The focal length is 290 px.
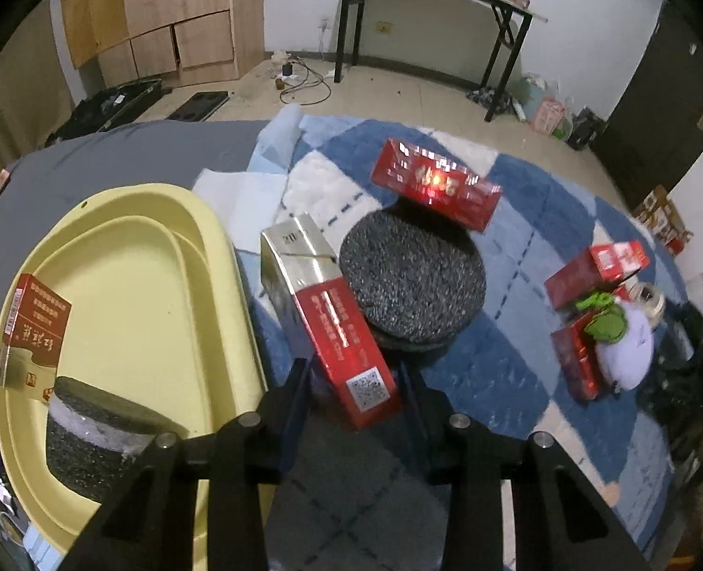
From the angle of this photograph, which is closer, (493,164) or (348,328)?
(348,328)

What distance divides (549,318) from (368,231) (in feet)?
0.461

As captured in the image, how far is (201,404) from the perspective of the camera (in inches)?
4.85

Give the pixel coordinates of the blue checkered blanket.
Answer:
(519, 374)

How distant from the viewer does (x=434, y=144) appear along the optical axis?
21.7 cm

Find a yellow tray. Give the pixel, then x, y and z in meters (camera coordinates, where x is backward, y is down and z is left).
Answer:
(137, 267), at (-0.152, -0.013, 0.144)

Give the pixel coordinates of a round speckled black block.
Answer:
[91,435]

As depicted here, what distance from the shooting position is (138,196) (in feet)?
0.453

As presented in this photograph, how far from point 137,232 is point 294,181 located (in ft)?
0.372

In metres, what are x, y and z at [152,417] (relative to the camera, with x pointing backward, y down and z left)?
(-0.113, 0.069, 0.107)

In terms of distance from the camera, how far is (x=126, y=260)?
152 millimetres

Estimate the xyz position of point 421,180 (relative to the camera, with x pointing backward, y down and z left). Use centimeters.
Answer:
(-10.3, -4.1, -2.7)

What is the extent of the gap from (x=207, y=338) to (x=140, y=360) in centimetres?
6.2

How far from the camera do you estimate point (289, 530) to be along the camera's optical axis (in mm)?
99

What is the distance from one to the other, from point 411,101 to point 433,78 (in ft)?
1.439

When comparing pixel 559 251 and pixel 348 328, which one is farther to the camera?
pixel 559 251

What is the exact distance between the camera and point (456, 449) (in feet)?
0.220

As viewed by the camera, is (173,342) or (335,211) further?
(335,211)

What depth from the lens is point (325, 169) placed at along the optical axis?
187 mm

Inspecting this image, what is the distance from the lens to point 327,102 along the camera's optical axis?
104.5 centimetres
